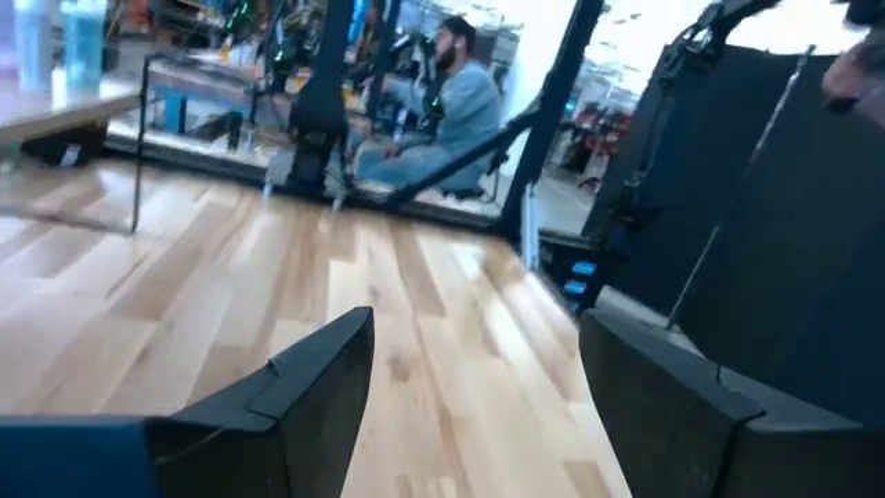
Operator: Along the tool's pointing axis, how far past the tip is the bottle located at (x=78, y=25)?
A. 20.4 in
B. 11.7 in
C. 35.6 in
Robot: B
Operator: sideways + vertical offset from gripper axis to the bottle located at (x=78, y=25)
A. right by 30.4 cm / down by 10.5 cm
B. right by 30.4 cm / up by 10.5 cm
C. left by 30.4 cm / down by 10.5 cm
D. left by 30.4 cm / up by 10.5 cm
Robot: D
